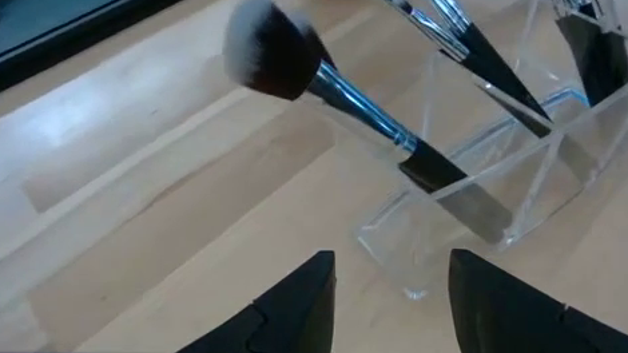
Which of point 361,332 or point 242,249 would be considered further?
point 242,249

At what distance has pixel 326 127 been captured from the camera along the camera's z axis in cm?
28.2

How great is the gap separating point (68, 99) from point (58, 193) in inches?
3.76

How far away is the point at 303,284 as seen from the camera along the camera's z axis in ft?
0.268

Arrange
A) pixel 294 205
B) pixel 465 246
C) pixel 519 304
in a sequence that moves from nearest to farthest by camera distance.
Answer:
pixel 519 304 → pixel 465 246 → pixel 294 205

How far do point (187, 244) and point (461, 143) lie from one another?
6.59 inches

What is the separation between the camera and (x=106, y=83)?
1.122ft

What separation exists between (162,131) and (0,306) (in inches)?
5.28

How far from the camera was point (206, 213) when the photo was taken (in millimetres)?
248

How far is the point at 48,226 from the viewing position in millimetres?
255

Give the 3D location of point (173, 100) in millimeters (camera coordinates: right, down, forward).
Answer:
(-101, -54, 320)

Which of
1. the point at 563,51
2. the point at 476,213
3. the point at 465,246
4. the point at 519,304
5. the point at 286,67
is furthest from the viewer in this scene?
the point at 563,51

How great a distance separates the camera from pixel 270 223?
237mm

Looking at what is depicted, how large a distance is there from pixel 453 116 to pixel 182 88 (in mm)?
195

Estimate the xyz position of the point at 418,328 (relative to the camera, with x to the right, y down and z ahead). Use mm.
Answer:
(47, 68, 189)

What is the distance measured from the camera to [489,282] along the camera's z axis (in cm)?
7.9

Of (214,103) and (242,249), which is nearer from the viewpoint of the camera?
(242,249)

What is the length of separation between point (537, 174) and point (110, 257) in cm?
23.3

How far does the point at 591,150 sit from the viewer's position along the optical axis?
0.735 ft

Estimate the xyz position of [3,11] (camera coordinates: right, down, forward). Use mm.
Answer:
(-1703, -904, 2494)

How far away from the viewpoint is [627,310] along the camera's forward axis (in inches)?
7.10

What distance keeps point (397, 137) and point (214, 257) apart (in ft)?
0.418

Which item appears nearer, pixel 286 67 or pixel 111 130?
pixel 286 67
